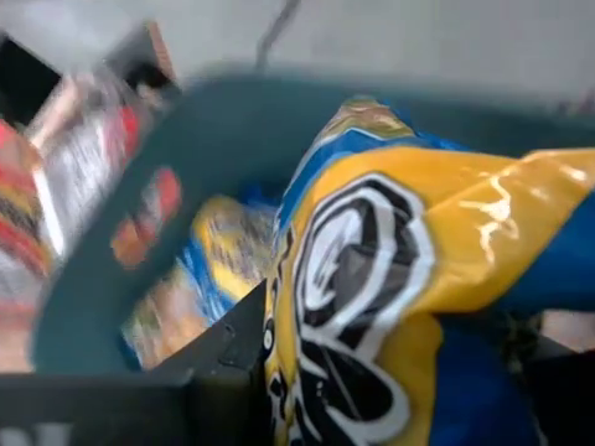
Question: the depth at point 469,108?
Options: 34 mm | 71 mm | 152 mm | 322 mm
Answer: 152 mm

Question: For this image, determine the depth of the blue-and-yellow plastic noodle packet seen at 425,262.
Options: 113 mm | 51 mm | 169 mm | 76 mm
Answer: 51 mm

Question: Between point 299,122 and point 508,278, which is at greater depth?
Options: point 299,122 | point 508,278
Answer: point 299,122

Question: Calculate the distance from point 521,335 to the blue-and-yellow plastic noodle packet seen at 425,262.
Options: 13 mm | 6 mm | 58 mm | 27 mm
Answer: 27 mm

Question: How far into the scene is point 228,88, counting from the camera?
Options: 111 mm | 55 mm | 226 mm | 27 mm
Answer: 226 mm

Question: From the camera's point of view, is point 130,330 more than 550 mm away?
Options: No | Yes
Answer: No

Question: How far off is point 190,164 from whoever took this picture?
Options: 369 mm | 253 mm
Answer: 253 mm

